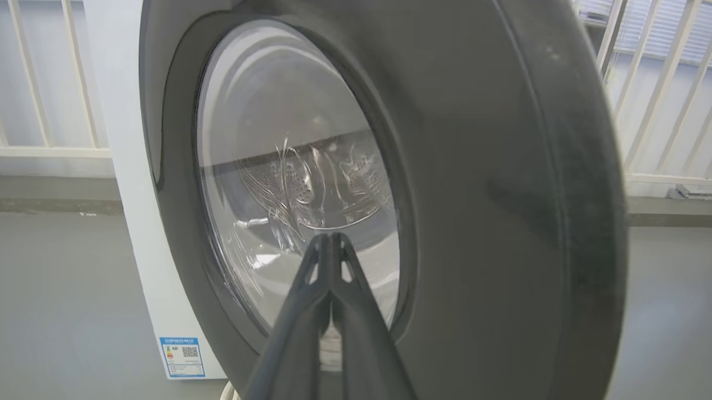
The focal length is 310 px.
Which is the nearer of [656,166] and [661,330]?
[661,330]

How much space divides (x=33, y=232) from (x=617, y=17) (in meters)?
2.162

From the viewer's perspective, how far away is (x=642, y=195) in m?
1.497

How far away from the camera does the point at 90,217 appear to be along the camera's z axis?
1047 mm

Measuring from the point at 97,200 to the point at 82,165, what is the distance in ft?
0.851

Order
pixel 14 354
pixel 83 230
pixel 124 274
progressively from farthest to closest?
pixel 83 230, pixel 124 274, pixel 14 354

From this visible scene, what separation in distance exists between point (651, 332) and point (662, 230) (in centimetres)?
85.0

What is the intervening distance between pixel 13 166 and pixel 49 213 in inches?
13.54

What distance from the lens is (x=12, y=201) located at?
1008 millimetres

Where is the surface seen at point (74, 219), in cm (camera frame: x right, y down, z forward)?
(-100.4, 7.1, 102.8)

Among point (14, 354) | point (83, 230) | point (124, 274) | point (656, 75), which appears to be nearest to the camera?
point (14, 354)

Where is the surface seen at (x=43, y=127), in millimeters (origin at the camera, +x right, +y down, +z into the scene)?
(-1149, -266, 1024)

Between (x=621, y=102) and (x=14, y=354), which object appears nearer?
(x=14, y=354)

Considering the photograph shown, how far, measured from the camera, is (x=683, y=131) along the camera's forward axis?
132.5 cm

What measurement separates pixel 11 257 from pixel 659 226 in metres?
2.429

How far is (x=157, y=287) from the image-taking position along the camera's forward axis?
1.503 feet

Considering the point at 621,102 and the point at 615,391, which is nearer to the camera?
the point at 615,391

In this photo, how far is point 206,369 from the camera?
0.538 metres

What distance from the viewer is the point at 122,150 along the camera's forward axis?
367 millimetres

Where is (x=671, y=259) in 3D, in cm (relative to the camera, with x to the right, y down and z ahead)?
(117.8, 22.4, 117.3)

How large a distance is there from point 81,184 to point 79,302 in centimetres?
70.5

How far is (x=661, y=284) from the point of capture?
101.8 cm

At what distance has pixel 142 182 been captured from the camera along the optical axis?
1.270 feet
